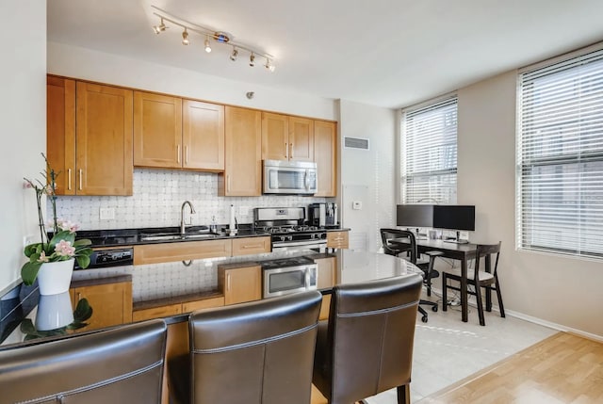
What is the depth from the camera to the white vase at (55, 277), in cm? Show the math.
Edge pixels: (37, 277), (71, 277)
Physical span parallel to the image plane ~ 13.6 cm
Span in the image = 71 - 37 = 34 px
Focal length ~ 300 px
Distance = focal length * physical span / span in the image = 300 * 13.6 / 34 = 120.0 cm
